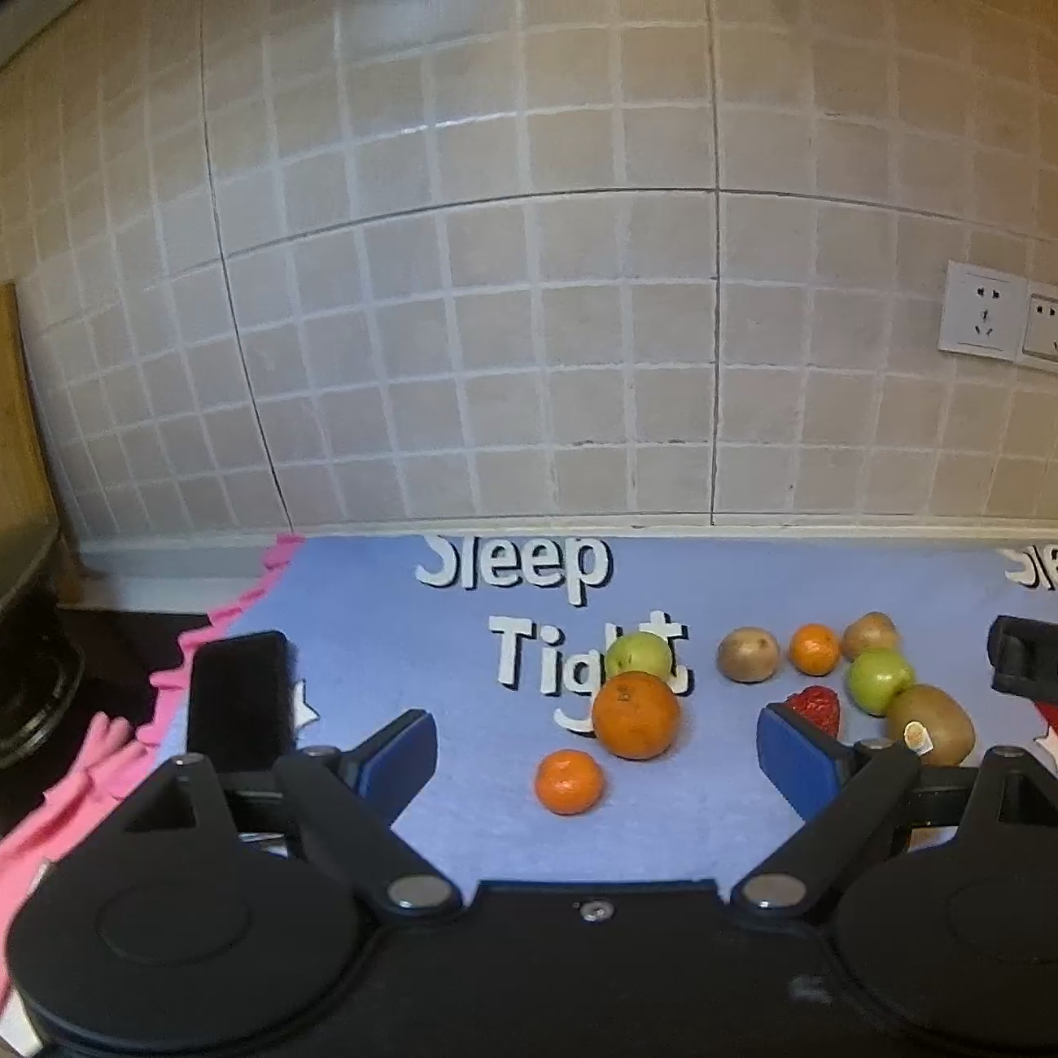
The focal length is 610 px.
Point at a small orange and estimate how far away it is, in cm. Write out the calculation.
Pixel: (568, 780)
Endpoints: (534, 782), (604, 782)
Apparent size = 604 - 534 = 70 px
Physical size ≈ 4.2 cm
Depth = focal length · physical size / apparent size = 610 · 4.2 / 70 = 36.6 cm
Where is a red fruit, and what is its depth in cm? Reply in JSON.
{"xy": [826, 703], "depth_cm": 36.9}
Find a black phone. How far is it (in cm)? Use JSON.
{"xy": [242, 677], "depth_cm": 36.0}
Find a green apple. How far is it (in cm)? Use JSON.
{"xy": [880, 674], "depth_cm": 38.7}
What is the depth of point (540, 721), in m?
0.413
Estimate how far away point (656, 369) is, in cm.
49.5
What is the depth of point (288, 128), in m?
0.369
